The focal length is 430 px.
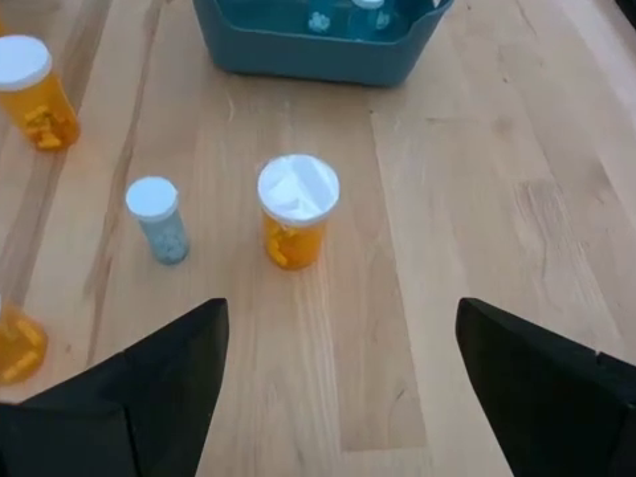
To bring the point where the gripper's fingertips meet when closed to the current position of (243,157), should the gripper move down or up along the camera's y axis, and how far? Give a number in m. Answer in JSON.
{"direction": "up", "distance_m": 0.081}

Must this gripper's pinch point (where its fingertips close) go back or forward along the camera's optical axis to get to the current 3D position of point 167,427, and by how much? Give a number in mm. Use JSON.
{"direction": "back", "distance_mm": 40}

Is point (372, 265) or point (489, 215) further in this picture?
point (489, 215)

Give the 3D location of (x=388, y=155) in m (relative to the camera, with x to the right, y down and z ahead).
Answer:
(0.055, -0.065, 0.338)

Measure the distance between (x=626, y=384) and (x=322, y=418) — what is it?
0.640 ft

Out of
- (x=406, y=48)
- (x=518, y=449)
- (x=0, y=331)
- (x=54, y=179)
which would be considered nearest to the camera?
(x=518, y=449)

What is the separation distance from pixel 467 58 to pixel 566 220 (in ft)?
0.600

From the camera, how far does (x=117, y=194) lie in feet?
0.966

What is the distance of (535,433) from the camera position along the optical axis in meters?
0.077

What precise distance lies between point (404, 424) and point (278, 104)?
10.12 inches

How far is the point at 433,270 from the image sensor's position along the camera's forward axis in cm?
29.1

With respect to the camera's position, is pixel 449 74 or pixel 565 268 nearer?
pixel 565 268

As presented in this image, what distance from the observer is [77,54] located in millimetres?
359

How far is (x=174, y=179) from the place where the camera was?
30.5 centimetres

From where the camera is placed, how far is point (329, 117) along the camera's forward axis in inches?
13.86

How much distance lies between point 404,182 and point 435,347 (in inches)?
4.96

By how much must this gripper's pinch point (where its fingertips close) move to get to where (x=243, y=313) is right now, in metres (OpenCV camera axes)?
(-0.052, 0.027, 0.152)

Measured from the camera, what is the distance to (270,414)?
23.5 cm

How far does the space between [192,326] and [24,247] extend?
0.246m

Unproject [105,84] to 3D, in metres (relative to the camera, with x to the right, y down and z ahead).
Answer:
(-0.176, -0.128, 0.346)

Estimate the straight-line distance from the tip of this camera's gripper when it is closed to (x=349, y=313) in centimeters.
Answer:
16.3

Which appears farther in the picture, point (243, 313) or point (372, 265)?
point (372, 265)

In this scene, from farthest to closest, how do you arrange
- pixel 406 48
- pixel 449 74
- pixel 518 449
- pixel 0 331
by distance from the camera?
pixel 449 74 → pixel 406 48 → pixel 0 331 → pixel 518 449

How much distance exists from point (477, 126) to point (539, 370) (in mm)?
326

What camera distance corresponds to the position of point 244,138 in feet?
1.087

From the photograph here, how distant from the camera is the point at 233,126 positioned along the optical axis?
336mm

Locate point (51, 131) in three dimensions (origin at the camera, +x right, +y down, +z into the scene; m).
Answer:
(-0.191, -0.076, 0.296)
